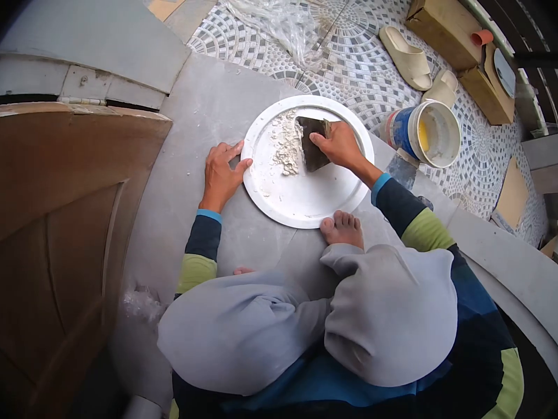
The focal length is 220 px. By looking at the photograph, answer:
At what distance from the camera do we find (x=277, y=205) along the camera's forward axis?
490mm

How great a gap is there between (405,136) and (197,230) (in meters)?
0.53

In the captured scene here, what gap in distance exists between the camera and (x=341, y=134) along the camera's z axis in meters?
0.36

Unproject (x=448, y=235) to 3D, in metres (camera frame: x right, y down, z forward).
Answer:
(0.273, 0.038, 0.263)

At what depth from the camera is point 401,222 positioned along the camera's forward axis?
32.0 cm

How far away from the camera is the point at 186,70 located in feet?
1.25

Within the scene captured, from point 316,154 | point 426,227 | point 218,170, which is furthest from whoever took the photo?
point 316,154

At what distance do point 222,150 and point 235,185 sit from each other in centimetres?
7.7

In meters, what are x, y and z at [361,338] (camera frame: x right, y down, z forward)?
(0.063, 0.097, 0.132)

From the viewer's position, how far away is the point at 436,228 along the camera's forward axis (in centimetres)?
27.0

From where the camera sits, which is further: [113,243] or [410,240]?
[113,243]

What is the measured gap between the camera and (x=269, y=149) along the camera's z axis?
1.475 ft

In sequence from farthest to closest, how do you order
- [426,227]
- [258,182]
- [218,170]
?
1. [258,182]
2. [218,170]
3. [426,227]

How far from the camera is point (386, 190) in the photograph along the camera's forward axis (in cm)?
32.8

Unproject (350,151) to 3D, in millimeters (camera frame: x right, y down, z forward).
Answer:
(127, -103, 356)

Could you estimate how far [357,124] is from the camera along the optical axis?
427 mm

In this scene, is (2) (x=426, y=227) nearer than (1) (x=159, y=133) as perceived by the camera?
Yes

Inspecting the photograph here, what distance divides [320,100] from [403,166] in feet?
0.88

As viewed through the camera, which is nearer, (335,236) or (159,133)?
(159,133)

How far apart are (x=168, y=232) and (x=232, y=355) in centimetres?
43.9

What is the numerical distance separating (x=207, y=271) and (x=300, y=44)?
627 mm

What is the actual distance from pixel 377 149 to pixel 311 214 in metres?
0.23

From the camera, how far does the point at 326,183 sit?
18.77 inches
